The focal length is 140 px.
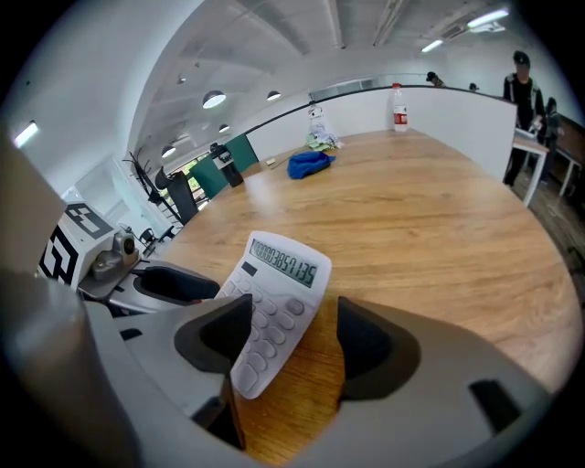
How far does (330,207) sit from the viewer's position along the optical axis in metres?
0.236

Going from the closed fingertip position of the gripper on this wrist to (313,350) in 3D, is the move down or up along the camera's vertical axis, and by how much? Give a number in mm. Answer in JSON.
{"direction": "down", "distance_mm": 58}

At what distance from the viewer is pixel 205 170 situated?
3.291 feet

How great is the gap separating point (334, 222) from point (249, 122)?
6.980 m

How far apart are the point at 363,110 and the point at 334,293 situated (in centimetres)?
81.3

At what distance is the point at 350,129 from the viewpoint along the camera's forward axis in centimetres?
59.6

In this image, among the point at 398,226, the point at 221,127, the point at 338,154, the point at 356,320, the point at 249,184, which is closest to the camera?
the point at 356,320

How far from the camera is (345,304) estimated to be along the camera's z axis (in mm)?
75

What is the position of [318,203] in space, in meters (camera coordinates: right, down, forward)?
(0.046, -0.051, 0.257)

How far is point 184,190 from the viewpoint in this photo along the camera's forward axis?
1.031 meters

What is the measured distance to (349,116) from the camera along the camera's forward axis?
0.549 meters

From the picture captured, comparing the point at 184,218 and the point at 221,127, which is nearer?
the point at 184,218

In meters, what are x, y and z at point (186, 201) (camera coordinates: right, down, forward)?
(-1.032, -0.269, 1.088)

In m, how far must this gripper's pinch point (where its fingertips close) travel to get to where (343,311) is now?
0.048

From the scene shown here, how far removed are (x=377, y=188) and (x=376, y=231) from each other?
0.358 ft

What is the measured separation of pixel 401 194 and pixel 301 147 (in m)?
0.681

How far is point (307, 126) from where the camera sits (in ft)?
2.131

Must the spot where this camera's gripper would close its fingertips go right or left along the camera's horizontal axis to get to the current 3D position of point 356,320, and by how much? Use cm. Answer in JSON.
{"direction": "right", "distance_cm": 4.1}

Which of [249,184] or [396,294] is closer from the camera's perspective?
[396,294]

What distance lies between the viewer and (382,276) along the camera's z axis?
0.125m

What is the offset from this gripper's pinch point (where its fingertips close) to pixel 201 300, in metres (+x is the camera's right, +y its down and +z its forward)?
(-0.116, 0.040, 0.042)

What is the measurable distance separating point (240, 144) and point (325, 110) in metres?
0.594

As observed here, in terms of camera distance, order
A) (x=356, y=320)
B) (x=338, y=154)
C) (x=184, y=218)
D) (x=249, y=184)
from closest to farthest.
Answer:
(x=356, y=320) < (x=338, y=154) < (x=249, y=184) < (x=184, y=218)

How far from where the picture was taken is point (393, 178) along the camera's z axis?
22.9 centimetres

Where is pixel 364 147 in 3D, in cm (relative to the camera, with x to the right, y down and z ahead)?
(24.4, -28.9, 40.8)

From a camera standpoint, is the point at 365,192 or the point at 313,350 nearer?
the point at 313,350

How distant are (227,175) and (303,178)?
0.394 meters
